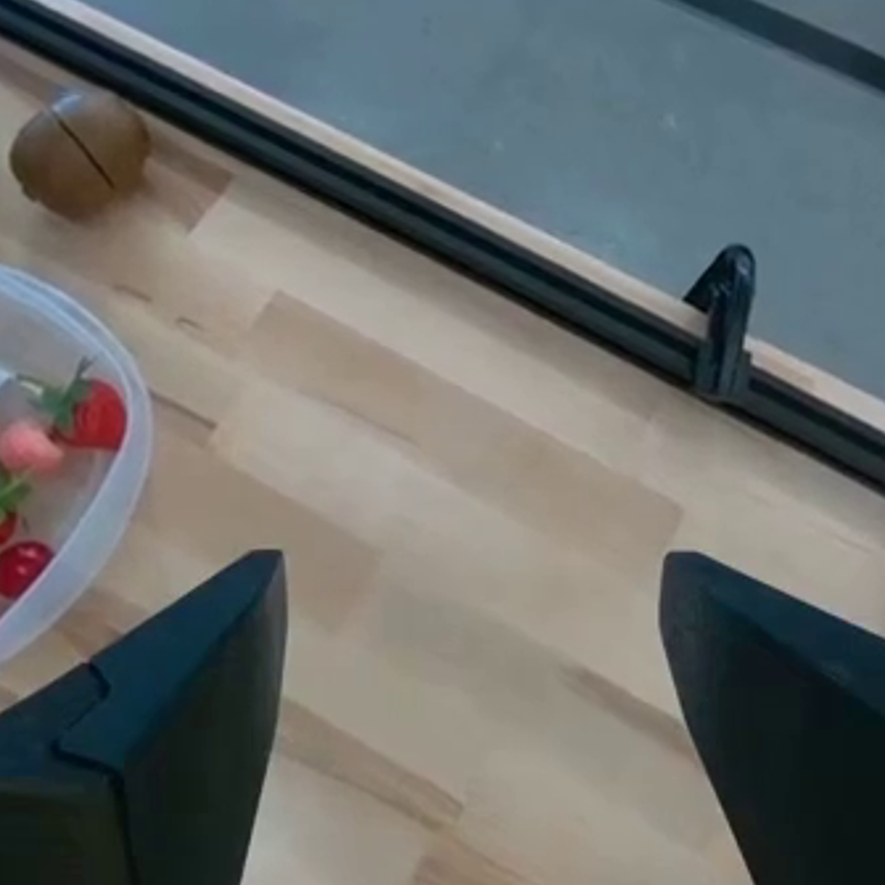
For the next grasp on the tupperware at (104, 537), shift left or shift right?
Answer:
left
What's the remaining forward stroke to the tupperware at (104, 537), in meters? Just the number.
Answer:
0.213
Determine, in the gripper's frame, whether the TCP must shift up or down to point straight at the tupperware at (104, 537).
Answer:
down
